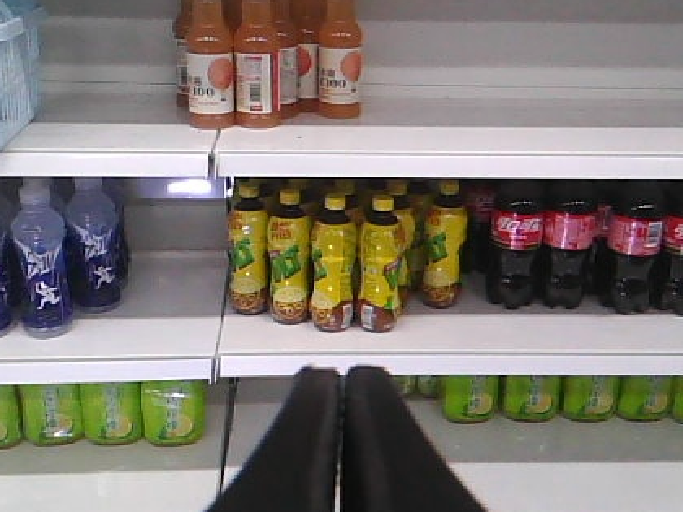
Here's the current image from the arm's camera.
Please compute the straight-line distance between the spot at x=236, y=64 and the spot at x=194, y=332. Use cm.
39.4 centimeters

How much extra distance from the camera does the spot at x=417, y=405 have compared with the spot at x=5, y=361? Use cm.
35.3 centimeters

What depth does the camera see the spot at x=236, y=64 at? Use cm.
108.8 centimeters

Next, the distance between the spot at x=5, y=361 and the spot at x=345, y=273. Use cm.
47.9 centimeters

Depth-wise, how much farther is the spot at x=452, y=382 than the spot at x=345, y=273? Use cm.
22.6 centimeters

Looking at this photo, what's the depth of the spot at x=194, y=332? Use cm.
118.8 centimeters

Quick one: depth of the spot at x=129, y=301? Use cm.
126.8 centimeters

